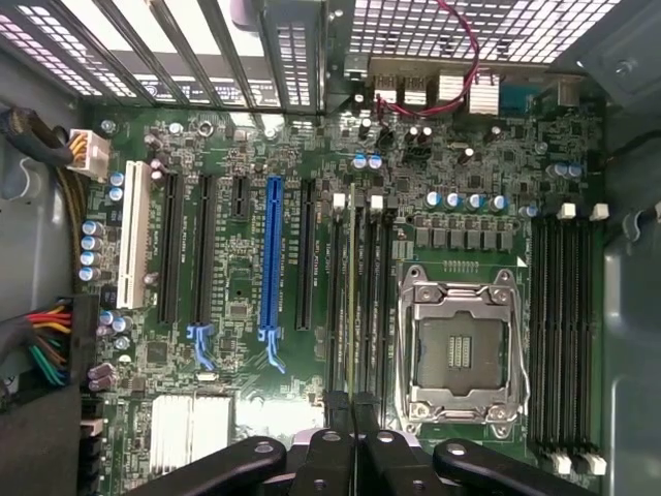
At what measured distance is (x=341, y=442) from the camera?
3.87 inches

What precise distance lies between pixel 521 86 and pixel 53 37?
9.52 inches

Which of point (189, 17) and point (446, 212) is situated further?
point (446, 212)

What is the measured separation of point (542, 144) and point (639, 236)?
76 millimetres

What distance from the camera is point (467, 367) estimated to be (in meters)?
0.243

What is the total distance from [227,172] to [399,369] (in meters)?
0.158

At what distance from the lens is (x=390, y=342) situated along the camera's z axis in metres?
0.243

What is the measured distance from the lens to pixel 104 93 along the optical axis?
0.759ft

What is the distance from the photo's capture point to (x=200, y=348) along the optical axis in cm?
23.0

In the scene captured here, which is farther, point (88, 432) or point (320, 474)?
point (88, 432)

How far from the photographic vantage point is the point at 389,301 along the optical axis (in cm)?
24.5

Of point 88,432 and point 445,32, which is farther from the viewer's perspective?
point 88,432

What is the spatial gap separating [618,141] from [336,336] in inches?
8.06

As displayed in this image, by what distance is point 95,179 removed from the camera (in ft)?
0.794

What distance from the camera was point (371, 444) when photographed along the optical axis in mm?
98

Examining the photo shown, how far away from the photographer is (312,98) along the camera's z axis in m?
0.229

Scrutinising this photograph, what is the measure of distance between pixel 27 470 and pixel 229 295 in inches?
4.81

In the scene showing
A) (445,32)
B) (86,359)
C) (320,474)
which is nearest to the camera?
(320,474)

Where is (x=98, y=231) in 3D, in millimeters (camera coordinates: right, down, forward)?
(-137, -12, 240)

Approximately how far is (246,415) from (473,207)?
0.184m

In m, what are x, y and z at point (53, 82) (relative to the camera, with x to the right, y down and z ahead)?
(-0.149, -0.092, 0.217)

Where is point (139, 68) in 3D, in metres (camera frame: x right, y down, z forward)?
(-0.096, -0.093, 0.203)

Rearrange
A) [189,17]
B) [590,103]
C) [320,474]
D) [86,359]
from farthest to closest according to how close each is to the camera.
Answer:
[590,103] > [86,359] > [189,17] > [320,474]
